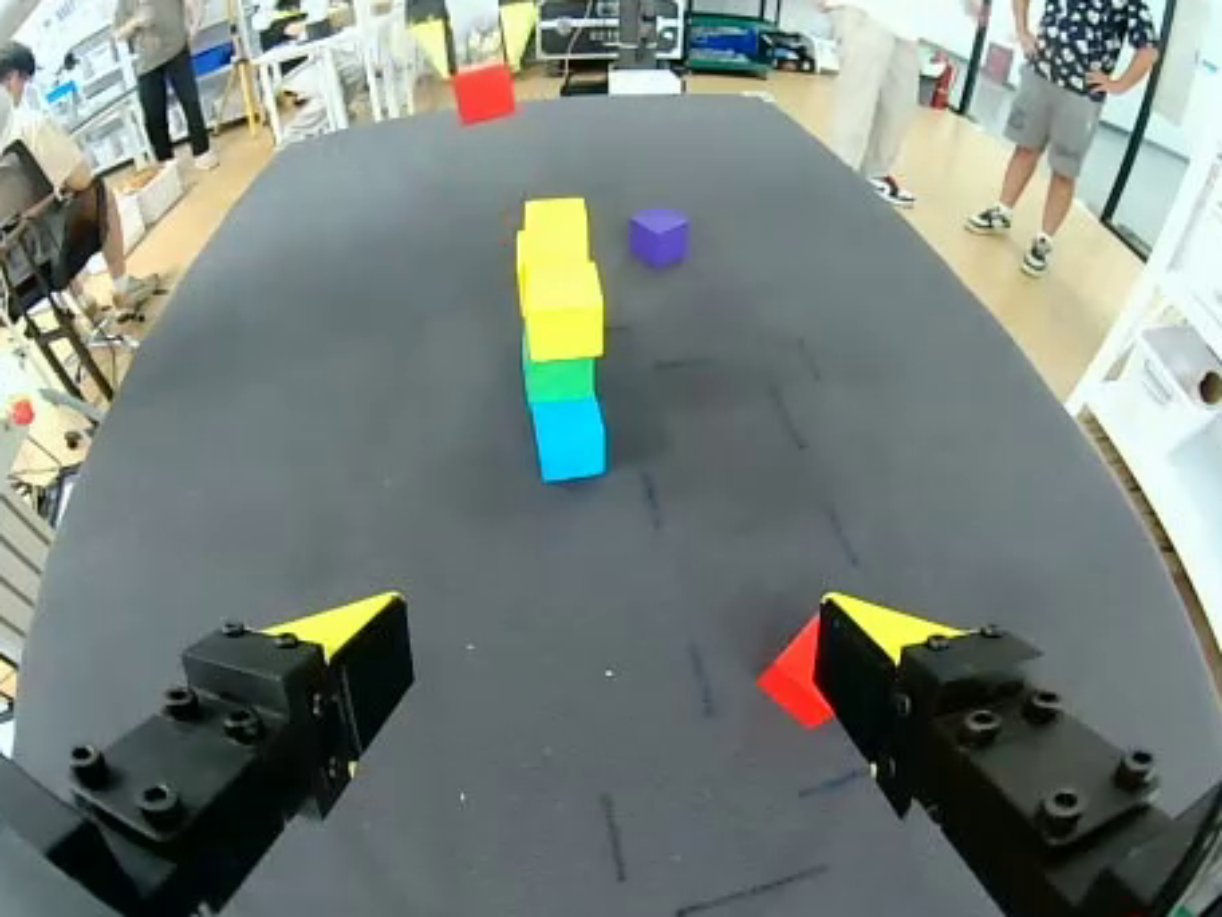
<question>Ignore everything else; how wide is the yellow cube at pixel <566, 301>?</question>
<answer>about 2.9 cm</answer>
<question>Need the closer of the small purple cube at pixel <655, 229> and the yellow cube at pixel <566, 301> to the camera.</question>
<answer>the yellow cube</answer>
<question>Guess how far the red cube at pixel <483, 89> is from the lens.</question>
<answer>about 26.3 cm</answer>
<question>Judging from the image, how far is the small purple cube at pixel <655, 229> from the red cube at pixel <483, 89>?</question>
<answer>about 15.6 cm</answer>
